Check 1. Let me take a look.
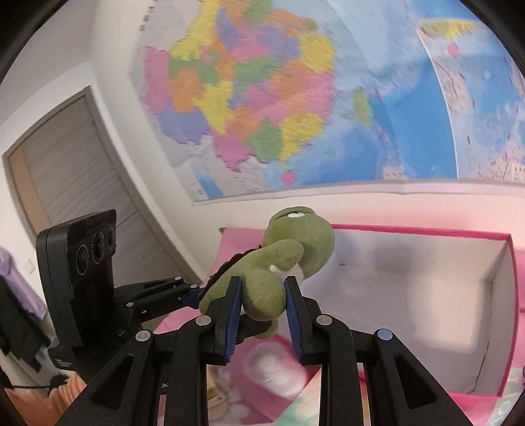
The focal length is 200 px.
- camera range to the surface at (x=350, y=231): 264mm
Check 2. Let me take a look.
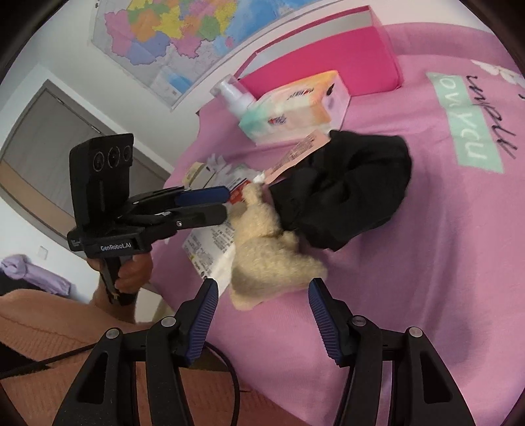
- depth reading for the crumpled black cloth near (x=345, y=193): 110mm
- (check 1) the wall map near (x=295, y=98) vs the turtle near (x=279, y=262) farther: the wall map
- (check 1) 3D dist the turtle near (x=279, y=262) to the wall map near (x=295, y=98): 235mm
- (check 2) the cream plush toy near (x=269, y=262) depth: 124mm
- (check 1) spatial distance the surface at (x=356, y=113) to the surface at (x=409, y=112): 66mm
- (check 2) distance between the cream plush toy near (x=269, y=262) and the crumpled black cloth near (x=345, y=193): 62mm
